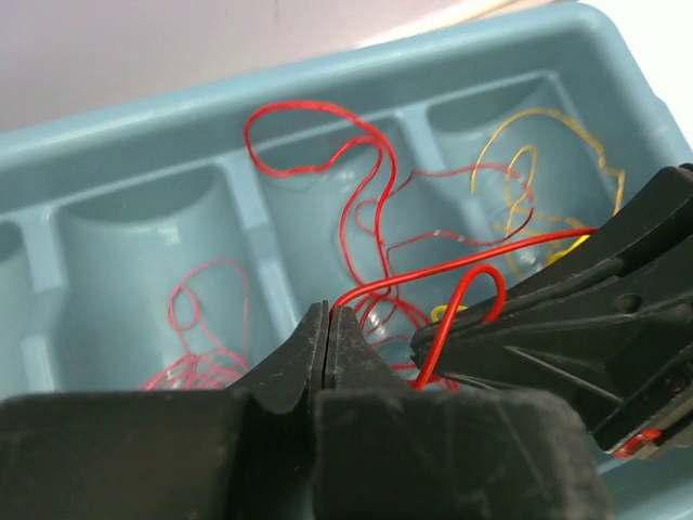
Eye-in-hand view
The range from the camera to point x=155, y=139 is 232 mm.
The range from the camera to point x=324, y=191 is 312 mm.
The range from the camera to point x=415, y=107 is 284 mm.
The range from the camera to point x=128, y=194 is 260 mm.
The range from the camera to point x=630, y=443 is 164 mm.
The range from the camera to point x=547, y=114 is 313 mm.
